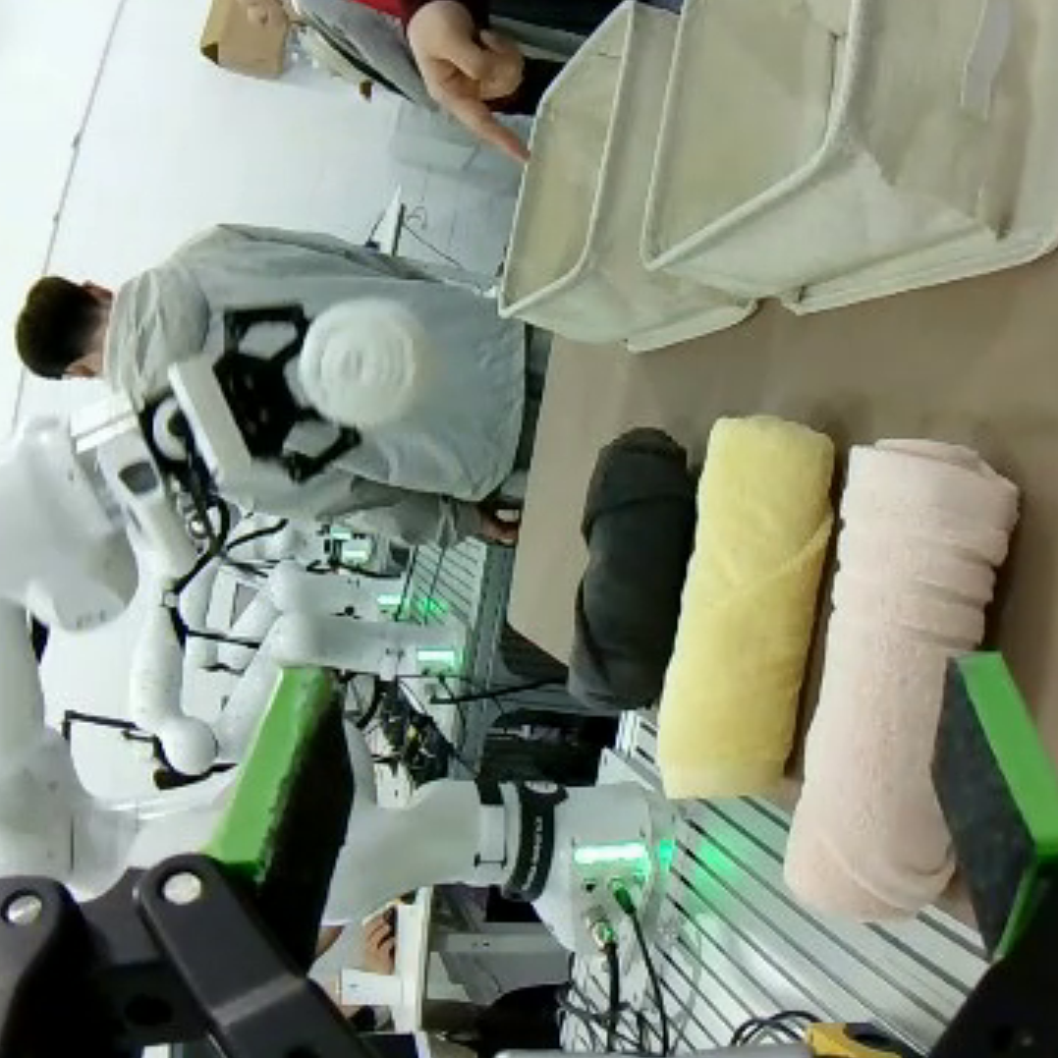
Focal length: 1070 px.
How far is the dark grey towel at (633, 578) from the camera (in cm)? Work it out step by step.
Actual size ≈ 21.1 cm
Edges: (622, 707), (646, 428)
Size in pixels = sqrt((646 - 622)^2 + (707 - 428)^2) = 280 px
Distance from the camera = focal length * actual size / size in pixels = 1070 * 21.1 / 280 = 80.6 cm
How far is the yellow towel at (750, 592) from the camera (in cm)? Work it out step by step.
Actual size ≈ 21.8 cm
Edges: (714, 797), (780, 423)
Size in pixels = sqrt((780 - 714)^2 + (797 - 423)^2) = 380 px
Distance from the camera = focal length * actual size / size in pixels = 1070 * 21.8 / 380 = 61.4 cm
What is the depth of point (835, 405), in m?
0.652
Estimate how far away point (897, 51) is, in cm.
44.1
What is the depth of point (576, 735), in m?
2.439
